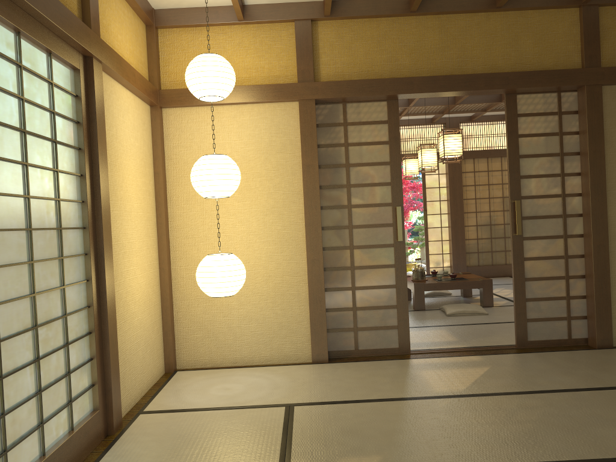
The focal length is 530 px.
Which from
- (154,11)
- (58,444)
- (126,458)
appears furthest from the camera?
(154,11)

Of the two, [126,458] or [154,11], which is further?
[154,11]

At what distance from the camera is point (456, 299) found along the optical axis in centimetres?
753

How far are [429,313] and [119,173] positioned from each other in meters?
4.24

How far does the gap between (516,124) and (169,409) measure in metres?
3.64

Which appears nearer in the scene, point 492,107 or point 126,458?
point 126,458

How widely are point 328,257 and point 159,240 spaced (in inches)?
57.1

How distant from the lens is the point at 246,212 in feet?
14.9

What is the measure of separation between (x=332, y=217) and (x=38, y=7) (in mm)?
2812

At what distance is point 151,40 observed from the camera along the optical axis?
4.43 meters

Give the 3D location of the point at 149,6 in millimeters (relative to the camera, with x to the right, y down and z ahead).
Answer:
(-1283, -1819, 4319)

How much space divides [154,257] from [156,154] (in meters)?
0.86

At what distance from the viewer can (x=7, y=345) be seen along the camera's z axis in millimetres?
2223

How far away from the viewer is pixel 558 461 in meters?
2.52

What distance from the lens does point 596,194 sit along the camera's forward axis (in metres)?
4.51

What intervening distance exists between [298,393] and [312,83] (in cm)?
248

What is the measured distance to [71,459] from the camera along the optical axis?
268 centimetres

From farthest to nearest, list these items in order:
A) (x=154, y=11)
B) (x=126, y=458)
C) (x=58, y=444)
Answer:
1. (x=154, y=11)
2. (x=126, y=458)
3. (x=58, y=444)

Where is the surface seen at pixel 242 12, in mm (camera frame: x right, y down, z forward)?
(-536, -1796, 4382)

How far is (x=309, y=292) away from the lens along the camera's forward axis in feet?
14.8

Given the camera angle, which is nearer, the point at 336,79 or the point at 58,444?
the point at 58,444

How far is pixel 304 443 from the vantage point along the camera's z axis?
2868 mm

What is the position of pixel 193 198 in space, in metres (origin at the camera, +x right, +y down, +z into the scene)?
(-0.98, -0.27, 4.55)
